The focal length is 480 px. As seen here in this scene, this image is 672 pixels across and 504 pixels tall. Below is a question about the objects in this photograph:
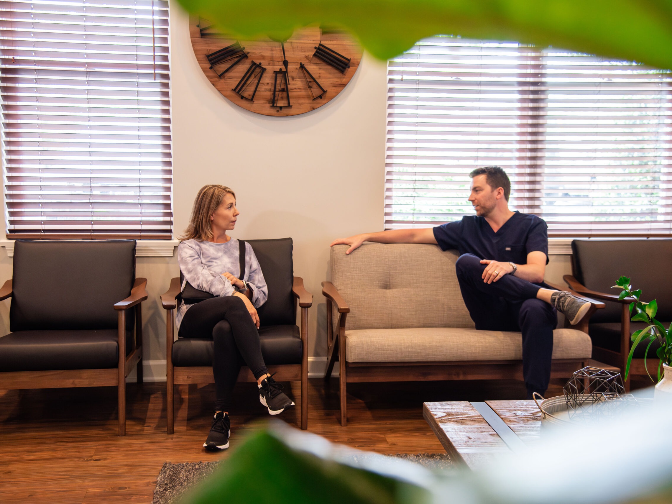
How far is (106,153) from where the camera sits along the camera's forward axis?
3.01 metres

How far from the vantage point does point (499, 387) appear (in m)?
2.96

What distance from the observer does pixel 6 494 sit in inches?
71.8

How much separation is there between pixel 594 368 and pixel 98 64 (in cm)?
310

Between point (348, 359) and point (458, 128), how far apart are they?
1.81m

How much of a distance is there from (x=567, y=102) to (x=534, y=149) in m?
0.38

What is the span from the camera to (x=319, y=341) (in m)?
3.19

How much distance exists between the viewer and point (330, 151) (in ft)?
10.2

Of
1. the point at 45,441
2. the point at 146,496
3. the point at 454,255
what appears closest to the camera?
the point at 146,496

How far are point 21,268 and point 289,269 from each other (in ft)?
4.82

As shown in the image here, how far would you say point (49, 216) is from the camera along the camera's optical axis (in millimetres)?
3012

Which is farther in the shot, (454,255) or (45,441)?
(454,255)

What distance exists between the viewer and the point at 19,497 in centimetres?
180

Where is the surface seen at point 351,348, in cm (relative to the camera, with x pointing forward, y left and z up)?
(235, -8, -47)

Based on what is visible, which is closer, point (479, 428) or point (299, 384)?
point (479, 428)

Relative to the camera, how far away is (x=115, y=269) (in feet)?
9.04

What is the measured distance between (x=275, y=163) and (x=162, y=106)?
2.57 feet

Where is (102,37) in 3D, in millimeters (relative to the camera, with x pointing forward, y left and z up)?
(2940, 1415, 1297)

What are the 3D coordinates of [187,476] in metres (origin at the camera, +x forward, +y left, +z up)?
(1.92, 0.59, -0.89)

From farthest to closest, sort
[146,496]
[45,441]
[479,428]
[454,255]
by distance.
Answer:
[454,255] > [45,441] > [146,496] > [479,428]

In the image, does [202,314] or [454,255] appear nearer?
[202,314]

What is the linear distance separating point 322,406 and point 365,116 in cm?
180

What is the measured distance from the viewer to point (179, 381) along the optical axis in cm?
232
